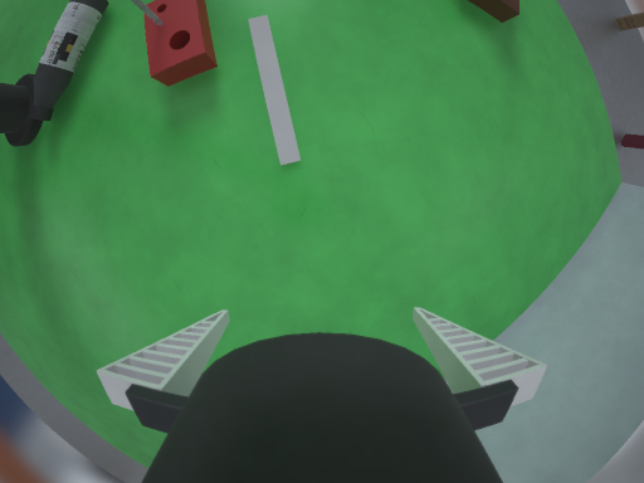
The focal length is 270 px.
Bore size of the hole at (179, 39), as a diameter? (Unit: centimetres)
2
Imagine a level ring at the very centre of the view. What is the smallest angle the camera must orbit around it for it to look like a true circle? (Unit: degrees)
18
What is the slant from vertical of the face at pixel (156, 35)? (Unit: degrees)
90
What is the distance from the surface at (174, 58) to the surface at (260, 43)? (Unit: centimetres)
7
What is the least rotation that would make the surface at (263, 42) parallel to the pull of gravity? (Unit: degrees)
90
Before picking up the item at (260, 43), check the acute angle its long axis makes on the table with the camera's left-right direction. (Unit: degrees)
78
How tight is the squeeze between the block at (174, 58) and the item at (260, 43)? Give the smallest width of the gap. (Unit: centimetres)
3
